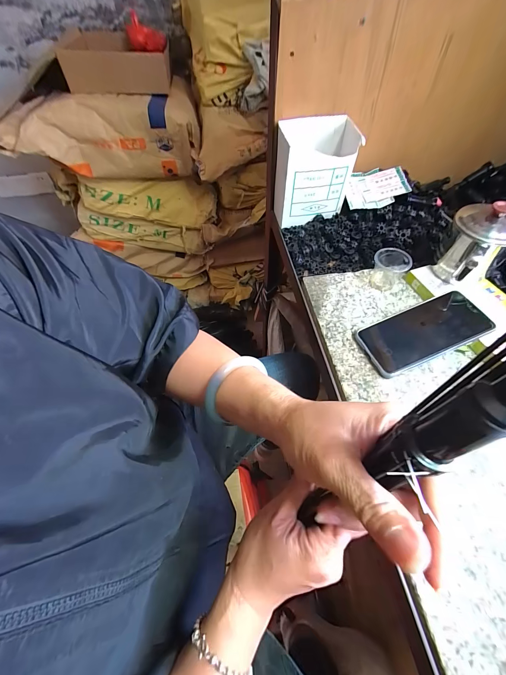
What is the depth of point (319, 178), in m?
0.441
